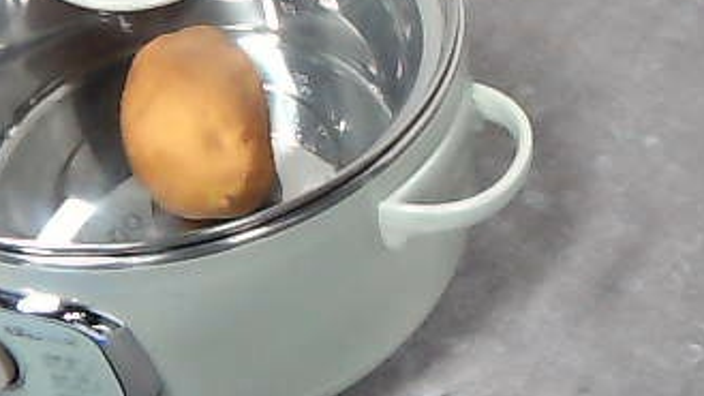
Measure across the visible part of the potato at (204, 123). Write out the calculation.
True span ≈ 5.9 cm
Opposite edges: (123, 134), (268, 116)
Span in the image = √((268 - 123)² + (134 - 116)²) = 146 px
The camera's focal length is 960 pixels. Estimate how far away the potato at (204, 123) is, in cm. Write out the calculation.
Distance = focal length · true span / span in the image = 960 · 5.9 / 146 = 38.8 cm
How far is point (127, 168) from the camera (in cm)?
46.4
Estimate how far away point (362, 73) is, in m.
0.452
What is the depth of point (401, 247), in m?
0.355
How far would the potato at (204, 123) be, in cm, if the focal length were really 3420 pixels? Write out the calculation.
Distance = focal length · true span / span in the image = 3420 · 5.9 / 146 = 138.2 cm
